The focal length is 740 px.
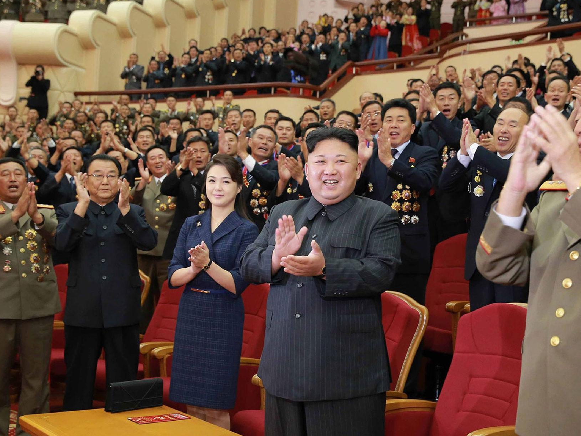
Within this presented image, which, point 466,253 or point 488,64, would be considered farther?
point 488,64

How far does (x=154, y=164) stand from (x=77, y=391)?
2.27m

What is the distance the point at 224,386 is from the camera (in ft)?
9.25

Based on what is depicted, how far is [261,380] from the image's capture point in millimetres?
2138

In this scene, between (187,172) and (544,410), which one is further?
(187,172)

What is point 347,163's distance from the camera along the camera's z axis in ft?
6.86

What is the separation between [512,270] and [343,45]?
391 inches

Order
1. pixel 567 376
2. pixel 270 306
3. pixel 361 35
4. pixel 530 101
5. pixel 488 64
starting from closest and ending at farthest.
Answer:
pixel 567 376 < pixel 270 306 < pixel 530 101 < pixel 488 64 < pixel 361 35

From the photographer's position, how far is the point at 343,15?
15248 millimetres

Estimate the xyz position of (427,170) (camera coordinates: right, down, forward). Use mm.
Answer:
(682, -237, 3654)

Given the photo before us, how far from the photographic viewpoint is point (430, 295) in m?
4.02

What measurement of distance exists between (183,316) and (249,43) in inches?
362

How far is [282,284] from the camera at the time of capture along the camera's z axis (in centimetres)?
207

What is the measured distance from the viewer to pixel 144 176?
4.87 meters

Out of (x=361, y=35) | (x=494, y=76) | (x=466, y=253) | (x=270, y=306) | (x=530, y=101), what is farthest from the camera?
(x=361, y=35)

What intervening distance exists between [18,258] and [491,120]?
284 cm

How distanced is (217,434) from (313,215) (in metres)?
0.70

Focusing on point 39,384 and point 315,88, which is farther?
point 315,88

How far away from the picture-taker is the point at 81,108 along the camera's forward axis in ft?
35.7

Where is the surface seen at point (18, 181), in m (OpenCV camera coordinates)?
(-1.26, -0.17, 3.49)

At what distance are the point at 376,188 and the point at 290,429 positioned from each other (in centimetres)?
200

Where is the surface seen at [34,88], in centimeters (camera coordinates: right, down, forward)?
(-413, -208, 1216)

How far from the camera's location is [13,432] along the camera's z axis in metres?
3.61
